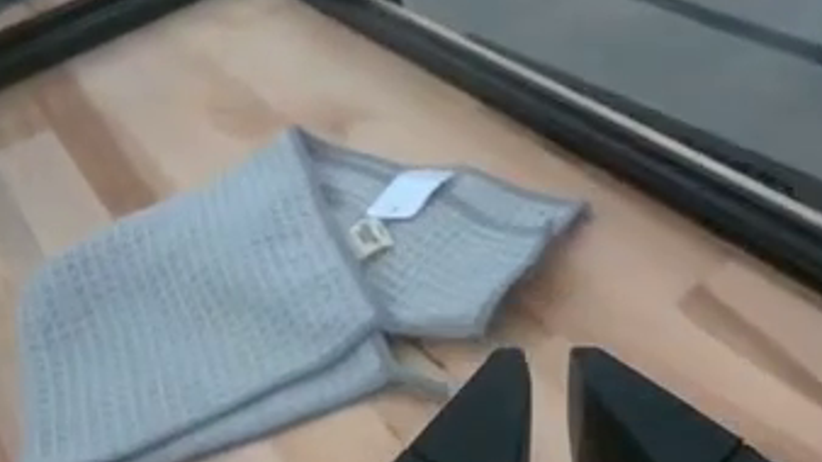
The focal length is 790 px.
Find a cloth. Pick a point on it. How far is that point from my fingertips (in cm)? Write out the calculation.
Where the fingertips would meet: pixel (545, 375), depth ≈ 10.9 cm
Cloth: pixel (210, 319), depth ≈ 39.6 cm
Forward = object depth - fingertip depth = 39.6 - 10.9 = 28.7 cm
Right of the fingertips ≈ -14.0 cm
Down from the fingertips ≈ 2.1 cm
Total distance = √(forward² + right² + down²) = √(28.7² + (-14.0)² + 2.1²) = 32.0 cm
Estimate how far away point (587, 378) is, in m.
0.097
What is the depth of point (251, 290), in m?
0.392
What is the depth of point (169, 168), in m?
0.519
